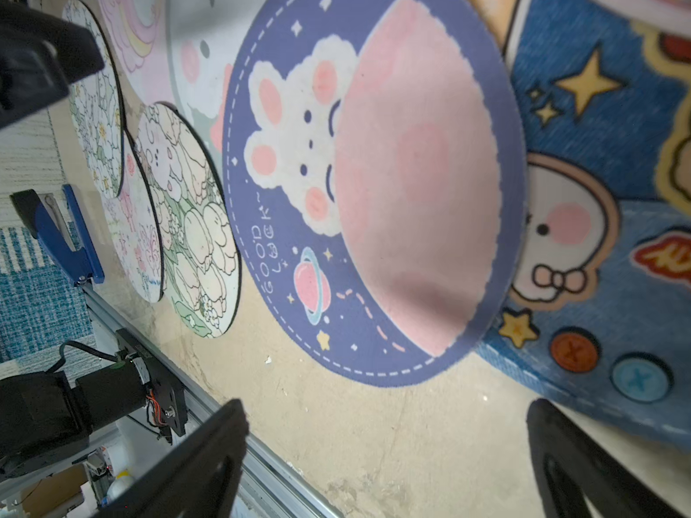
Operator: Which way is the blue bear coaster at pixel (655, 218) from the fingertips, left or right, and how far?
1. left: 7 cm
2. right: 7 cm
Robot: 2. right: 7 cm
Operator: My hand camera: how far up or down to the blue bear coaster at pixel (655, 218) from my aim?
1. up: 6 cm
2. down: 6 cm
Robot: 1. up: 6 cm
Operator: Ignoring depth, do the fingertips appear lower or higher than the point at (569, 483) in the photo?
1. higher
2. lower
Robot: 1. higher
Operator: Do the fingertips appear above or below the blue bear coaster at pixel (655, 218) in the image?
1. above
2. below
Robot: 2. below
